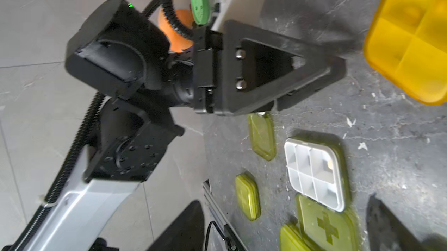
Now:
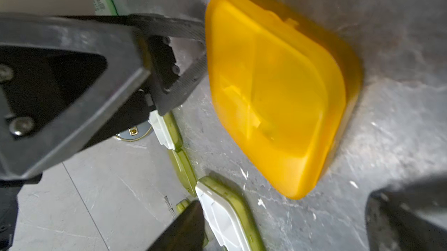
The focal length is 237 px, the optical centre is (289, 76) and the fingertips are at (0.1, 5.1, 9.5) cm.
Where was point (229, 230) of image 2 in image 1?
[324, 171]
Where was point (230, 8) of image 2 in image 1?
out of view
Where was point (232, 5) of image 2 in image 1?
out of view
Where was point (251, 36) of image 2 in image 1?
out of view
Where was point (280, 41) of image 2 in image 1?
out of view
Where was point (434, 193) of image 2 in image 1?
out of view
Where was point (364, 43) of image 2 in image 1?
out of view
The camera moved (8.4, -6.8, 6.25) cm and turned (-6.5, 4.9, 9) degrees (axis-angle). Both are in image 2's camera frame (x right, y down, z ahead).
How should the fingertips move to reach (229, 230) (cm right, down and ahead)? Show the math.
Match in image 1: (324, 171)
Lens distortion: small
With the camera's turn undone = (324, 171) rotated by (6.5, -4.9, -9) degrees = (314, 136)
Disparity in y = 136 − 230 = -94 px
Pixels from centre = 136 − 76 = 60 px
Depth = (focal length × move down − pixels from centre × move ahead) ÷ disparity = (237 × (-6.8) − 60 × 6.25) ÷ (-94) = (-1611.6 − 375) ÷ (-94) = -1986.6 ÷ (-94) = 21.1 cm
Right of the camera ≈ -5.4 cm
Down from the camera ≈ 12.8 cm
Offset = (right, down, depth) − fingertips = (-5.4, 12.8, 21.1) − (0.1, 5.1, 9.5) = (-5.5, 7.7, 11.6) cm
Between the fingers? no
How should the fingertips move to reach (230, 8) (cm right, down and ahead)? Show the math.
Match in image 1: out of view, so can't triangulate
Estimated depth ≈ 9.4 cm
Right of the camera ≈ -2.3 cm
Down from the camera ≈ -2.5 cm
Offset = (right, down, depth) − fingertips = (-2.3, -2.5, 9.4) − (0.1, 5.1, 9.5) = (-2.4, -7.6, -0.1) cm
Between the fingers? no
